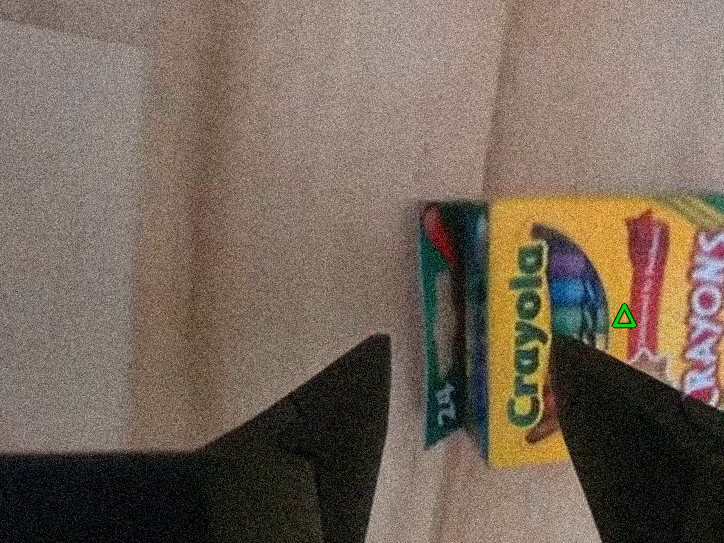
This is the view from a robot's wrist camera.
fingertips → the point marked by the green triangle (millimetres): 50
